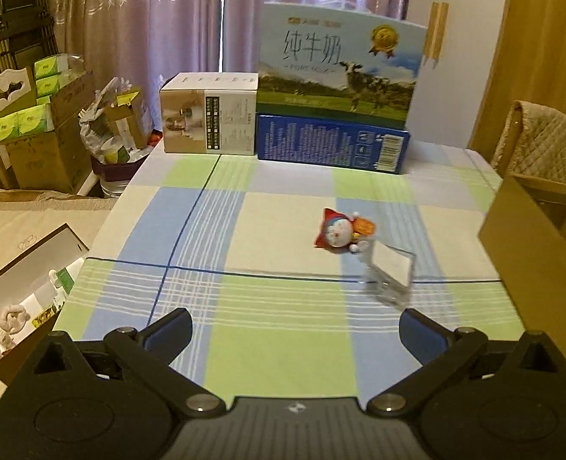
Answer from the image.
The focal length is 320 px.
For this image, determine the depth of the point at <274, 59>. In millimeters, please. 473 mm
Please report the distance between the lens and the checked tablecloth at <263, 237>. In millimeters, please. 437 mm
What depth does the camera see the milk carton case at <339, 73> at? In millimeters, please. 483 mm
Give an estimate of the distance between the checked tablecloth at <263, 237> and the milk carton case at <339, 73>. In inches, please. 11.9 in
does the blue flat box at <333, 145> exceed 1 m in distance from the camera nope
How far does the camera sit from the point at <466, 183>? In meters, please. 0.603 m
